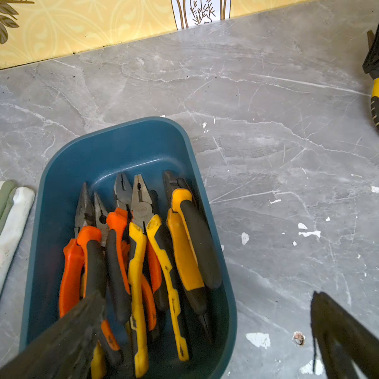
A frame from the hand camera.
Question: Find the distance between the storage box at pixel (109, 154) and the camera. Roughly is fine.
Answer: 270 millimetres

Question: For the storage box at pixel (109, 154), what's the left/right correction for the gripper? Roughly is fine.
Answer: left by 121 millimetres

